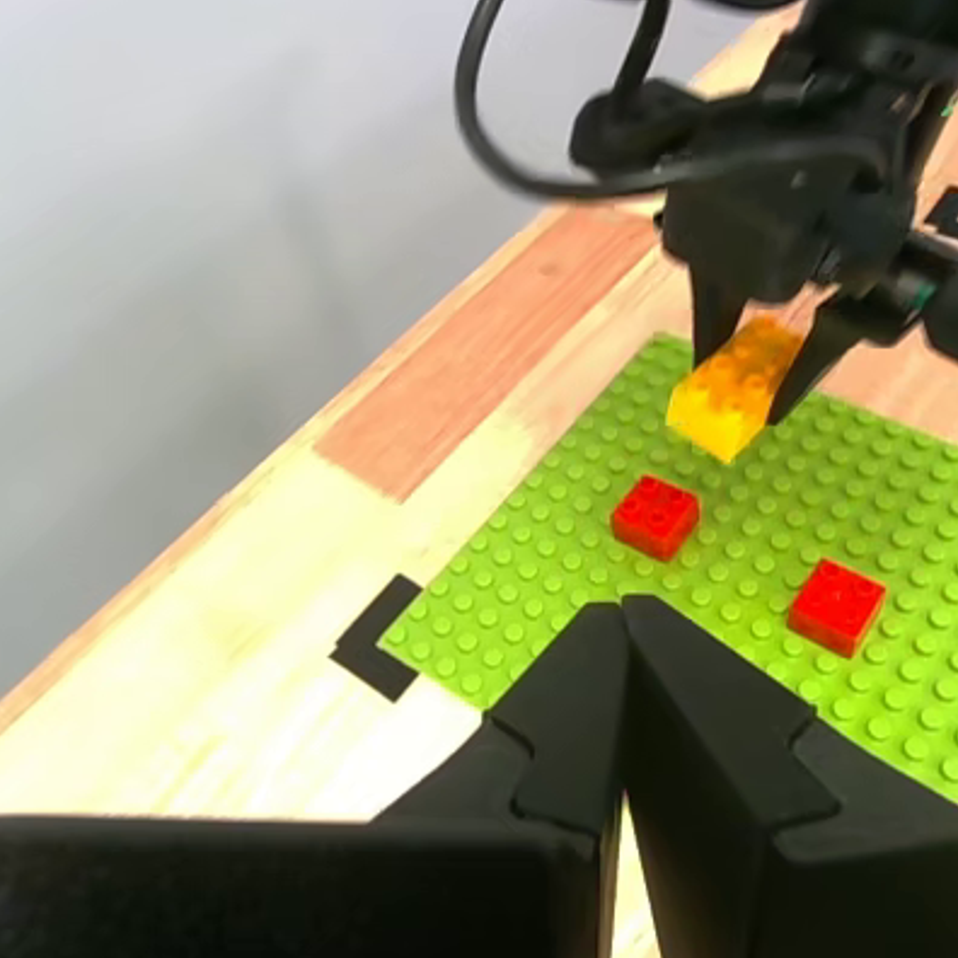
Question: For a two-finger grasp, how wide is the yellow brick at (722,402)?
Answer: Width-wise, the yellow brick at (722,402) comes in at 3.2 cm.

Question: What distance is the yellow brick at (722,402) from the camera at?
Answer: Seen from the camera, the yellow brick at (722,402) lies at a depth of 37.6 cm.

